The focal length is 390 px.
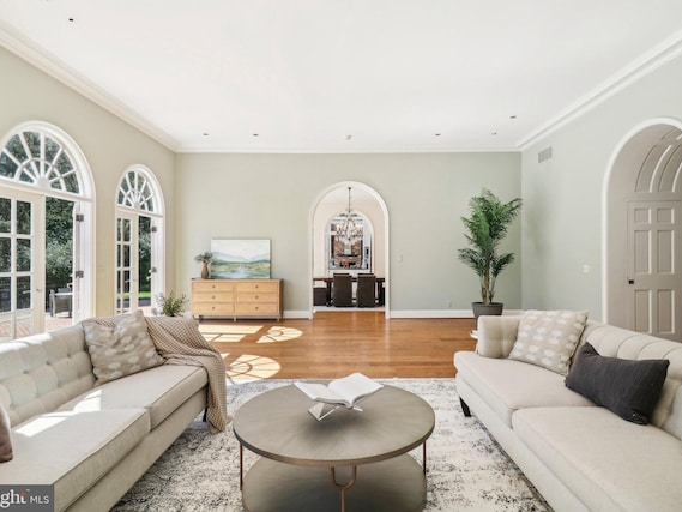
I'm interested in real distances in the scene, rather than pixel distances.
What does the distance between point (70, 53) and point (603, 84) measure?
571 centimetres

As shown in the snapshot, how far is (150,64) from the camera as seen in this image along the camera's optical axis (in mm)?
4072

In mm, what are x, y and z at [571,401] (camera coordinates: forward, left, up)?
(2058, -1258, -792)

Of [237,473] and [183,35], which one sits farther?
[183,35]

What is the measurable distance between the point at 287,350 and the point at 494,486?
129 inches

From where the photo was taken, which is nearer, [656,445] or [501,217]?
[656,445]

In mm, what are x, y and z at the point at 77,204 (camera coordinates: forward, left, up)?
(4757, 3163, 619)

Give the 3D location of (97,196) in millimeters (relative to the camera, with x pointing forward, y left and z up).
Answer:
(4940, 3036, 749)

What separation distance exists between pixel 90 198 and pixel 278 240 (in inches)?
123

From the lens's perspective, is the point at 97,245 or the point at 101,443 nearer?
the point at 101,443

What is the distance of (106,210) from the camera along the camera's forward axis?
5.12 metres

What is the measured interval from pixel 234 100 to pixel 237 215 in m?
2.67

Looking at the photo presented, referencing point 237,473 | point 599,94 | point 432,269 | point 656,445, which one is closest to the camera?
point 656,445

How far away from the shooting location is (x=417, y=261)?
7.13 metres

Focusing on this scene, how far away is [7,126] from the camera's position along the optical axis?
363cm

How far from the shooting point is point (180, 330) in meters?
3.00

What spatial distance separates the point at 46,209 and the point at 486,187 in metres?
6.54

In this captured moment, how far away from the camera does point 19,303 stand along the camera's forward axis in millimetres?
3922

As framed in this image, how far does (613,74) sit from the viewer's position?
164 inches

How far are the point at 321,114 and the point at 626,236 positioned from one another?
422cm

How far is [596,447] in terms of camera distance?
155 cm

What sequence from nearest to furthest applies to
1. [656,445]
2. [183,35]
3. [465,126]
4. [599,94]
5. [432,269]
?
[656,445] → [183,35] → [599,94] → [465,126] → [432,269]

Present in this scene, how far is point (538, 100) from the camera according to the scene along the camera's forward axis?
4897mm
